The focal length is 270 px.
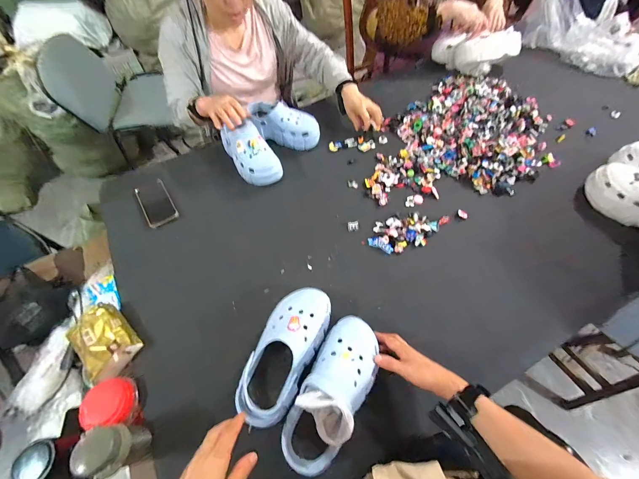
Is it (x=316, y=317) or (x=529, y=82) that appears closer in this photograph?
(x=316, y=317)

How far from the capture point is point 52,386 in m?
0.616

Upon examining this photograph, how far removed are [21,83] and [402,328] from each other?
6.669 ft

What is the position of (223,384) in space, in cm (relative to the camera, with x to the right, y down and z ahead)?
(-24.0, 36.5, 69.2)

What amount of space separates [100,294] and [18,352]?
274 millimetres

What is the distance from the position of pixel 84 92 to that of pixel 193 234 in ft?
4.033

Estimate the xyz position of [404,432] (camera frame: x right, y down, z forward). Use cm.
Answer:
(16.1, 36.7, 52.1)

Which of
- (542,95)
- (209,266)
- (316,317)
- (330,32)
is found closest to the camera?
(316,317)

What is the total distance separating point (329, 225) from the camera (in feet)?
2.839

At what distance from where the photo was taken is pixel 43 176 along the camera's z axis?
185.5 cm

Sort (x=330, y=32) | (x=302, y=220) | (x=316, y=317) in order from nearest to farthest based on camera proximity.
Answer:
(x=316, y=317) → (x=302, y=220) → (x=330, y=32)

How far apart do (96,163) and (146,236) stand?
130.2 cm

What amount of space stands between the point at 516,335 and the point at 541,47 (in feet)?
3.764

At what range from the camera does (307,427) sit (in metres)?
0.459

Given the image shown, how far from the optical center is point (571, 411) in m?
1.132

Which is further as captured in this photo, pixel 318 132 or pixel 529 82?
pixel 529 82

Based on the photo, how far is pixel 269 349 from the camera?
526 millimetres

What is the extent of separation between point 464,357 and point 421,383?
0.312 metres

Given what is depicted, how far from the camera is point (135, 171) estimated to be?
0.805m

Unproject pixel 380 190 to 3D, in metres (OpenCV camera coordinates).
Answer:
(0.170, -0.138, 0.771)

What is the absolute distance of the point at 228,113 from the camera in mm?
739

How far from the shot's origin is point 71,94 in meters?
1.295

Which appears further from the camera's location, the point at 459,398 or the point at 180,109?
the point at 180,109
